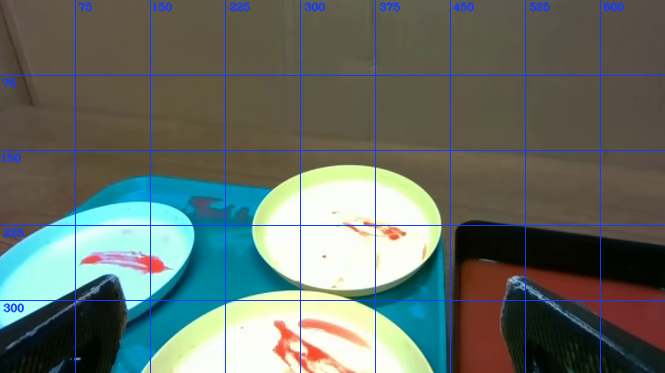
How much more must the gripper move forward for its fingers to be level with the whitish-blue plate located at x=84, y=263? 23.6 centimetres
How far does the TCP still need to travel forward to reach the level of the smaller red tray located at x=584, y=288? 18.4 centimetres
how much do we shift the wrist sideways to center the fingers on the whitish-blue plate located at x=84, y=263 22.8 centimetres left
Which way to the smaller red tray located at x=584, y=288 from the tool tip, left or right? Right
